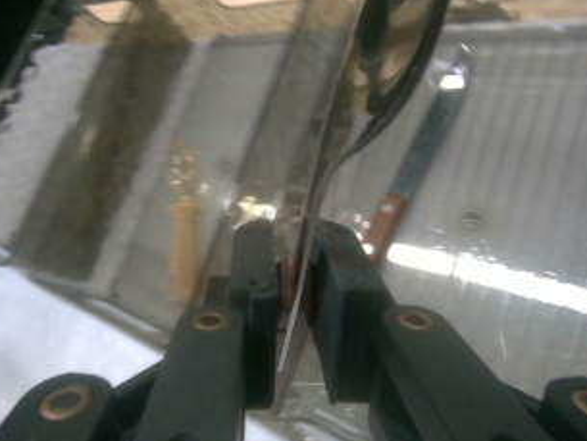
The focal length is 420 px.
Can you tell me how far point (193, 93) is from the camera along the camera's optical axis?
37.7cm

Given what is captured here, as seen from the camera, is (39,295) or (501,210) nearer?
(501,210)

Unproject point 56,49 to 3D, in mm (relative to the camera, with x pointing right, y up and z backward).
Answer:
(-260, 189, -436)

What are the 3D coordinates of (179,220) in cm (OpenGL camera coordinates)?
(-9.3, 0.0, -33.4)

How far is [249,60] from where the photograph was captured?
1.181ft

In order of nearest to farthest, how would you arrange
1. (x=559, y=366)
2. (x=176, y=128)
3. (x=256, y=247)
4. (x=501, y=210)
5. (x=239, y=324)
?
1. (x=239, y=324)
2. (x=256, y=247)
3. (x=559, y=366)
4. (x=501, y=210)
5. (x=176, y=128)

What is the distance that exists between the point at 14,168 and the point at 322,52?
342 mm

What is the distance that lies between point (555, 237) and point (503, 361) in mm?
68

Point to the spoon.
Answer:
(347, 137)

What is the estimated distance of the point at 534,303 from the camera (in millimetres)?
219

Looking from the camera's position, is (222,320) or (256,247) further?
(256,247)

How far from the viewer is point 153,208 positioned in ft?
1.156

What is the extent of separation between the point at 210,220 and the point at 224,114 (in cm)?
9.5

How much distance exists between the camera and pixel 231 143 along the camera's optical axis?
337 mm

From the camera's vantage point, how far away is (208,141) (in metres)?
0.349

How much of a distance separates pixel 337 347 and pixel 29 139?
18.50 inches

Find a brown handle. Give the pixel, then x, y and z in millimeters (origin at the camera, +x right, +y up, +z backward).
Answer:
(387, 220), at (56, 0, -260)

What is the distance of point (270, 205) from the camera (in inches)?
11.90

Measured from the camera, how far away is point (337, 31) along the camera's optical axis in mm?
328
